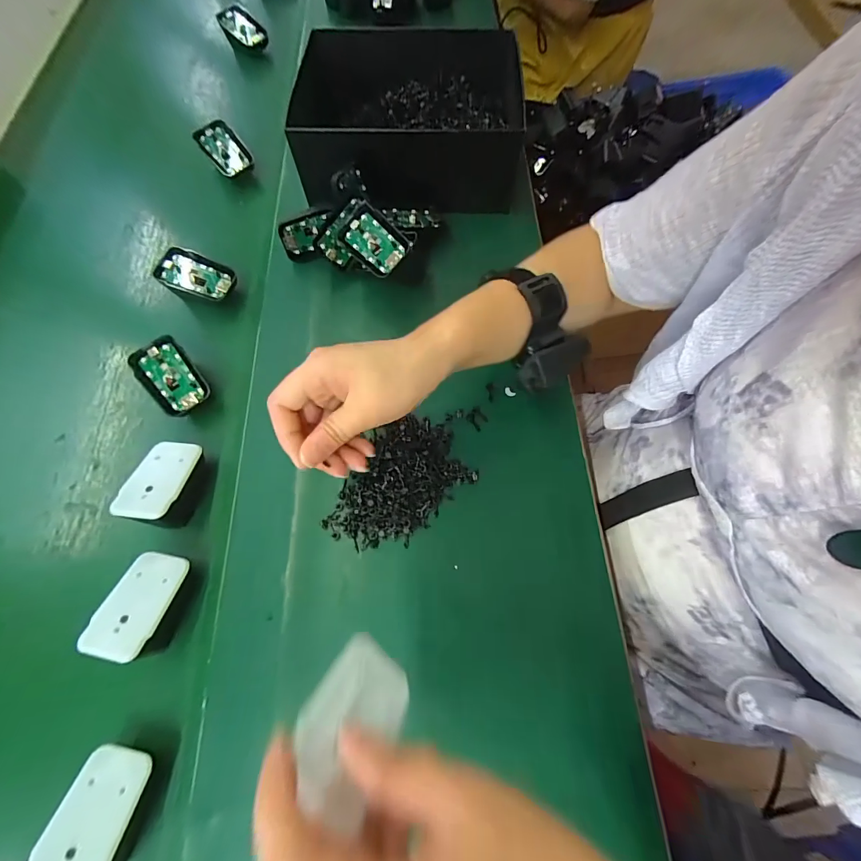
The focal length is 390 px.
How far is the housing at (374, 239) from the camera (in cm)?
36.9
